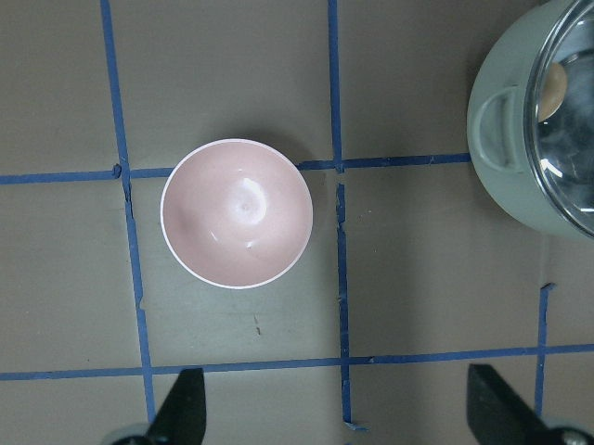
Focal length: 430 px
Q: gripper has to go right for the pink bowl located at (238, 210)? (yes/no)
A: no
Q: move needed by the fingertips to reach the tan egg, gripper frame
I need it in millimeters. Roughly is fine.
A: right: 224 mm, up: 162 mm, forward: 251 mm
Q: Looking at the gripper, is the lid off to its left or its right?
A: right
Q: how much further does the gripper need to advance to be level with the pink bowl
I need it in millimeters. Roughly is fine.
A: around 326 mm
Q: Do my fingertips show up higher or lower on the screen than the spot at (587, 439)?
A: higher
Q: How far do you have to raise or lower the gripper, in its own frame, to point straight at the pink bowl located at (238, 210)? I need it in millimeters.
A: up: 38 mm
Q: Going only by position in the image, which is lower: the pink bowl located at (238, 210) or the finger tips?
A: the finger tips
